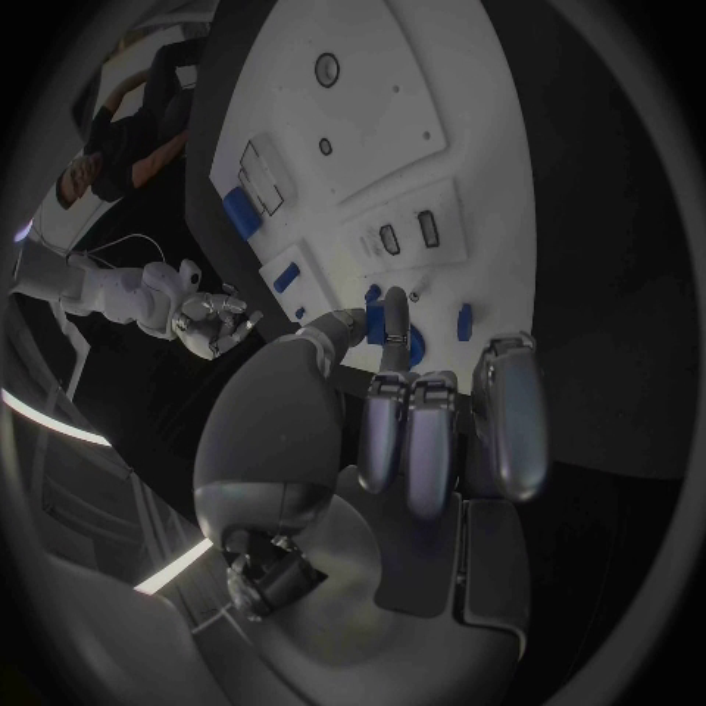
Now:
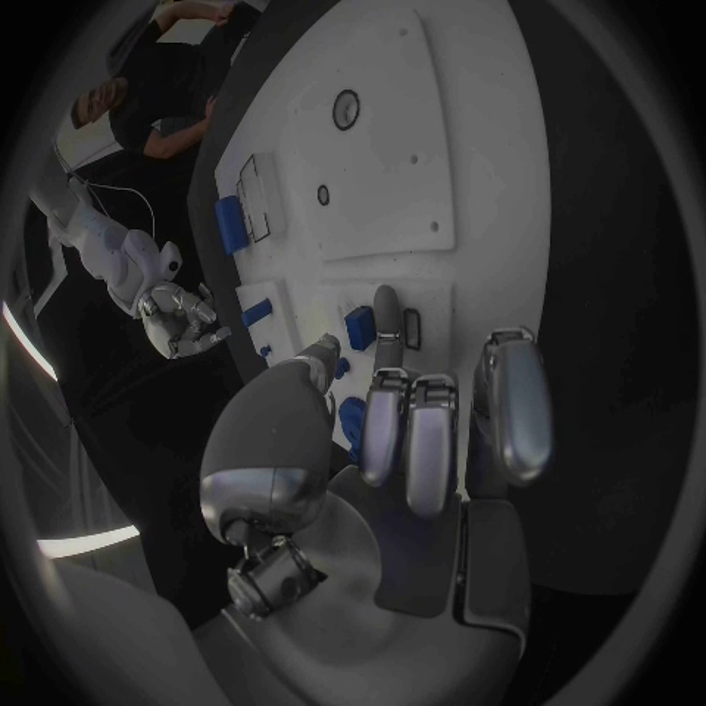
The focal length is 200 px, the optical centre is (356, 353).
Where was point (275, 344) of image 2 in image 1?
[308, 303]
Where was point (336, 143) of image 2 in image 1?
[325, 100]
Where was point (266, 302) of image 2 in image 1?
[292, 266]
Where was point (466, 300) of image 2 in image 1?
[468, 189]
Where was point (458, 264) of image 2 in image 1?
[453, 160]
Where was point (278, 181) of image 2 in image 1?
[278, 154]
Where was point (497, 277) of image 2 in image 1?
[489, 160]
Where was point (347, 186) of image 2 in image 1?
[345, 130]
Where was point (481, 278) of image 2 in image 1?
[476, 166]
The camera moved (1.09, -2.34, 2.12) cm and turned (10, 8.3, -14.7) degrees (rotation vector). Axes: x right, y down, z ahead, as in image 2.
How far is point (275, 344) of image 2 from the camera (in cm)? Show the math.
Match in image 1: (308, 303)
Lens distortion: too large to triangulate
Depth by eye ≈ 27.5 cm
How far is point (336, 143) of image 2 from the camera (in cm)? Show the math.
Match in image 1: (325, 100)
Lens distortion: too large to triangulate
Depth by eye ≈ 10.4 cm
